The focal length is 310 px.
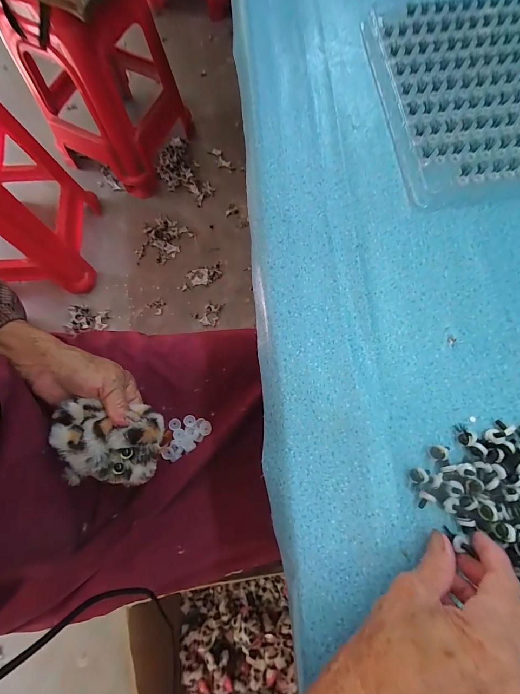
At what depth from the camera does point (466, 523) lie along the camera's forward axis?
251 mm

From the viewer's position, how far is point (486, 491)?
10.19 inches

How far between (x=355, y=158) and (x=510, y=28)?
25.9cm

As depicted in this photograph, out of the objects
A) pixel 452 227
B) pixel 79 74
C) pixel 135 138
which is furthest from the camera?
pixel 135 138

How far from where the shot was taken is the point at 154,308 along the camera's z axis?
1.104m

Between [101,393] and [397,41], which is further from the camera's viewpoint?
[397,41]

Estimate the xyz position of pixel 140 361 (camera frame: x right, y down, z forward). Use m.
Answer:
(-0.165, 0.021, 0.427)

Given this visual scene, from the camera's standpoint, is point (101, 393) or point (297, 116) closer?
point (101, 393)

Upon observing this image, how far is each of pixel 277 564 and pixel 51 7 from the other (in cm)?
137.5

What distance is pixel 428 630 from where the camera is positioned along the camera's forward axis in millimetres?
183

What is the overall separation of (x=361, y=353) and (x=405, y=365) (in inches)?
1.68

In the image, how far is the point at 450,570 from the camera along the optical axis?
22.3 centimetres

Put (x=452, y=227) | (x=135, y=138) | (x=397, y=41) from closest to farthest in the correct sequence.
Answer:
1. (x=452, y=227)
2. (x=397, y=41)
3. (x=135, y=138)

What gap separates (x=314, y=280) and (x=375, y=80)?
0.259 meters

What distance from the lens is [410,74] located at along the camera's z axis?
0.368m

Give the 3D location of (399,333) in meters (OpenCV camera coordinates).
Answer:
(0.131, -0.012, 0.299)

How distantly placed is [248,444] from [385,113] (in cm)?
41.7

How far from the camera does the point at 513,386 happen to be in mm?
289

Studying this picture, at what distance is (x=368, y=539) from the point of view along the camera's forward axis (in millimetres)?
250

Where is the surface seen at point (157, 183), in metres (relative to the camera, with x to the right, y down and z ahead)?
(-0.393, -0.617, 1.220)

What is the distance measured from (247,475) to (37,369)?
26.1 cm

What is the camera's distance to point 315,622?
0.779ft
